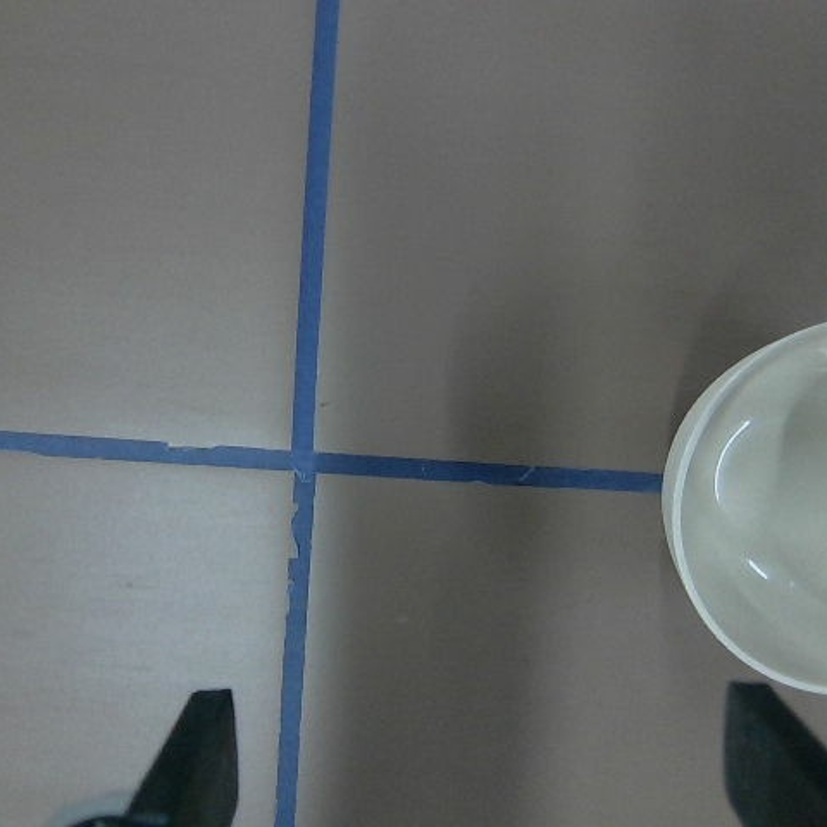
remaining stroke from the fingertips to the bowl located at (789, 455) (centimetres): 22.2
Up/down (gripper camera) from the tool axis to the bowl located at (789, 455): up
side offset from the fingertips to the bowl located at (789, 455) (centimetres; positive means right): 16.4
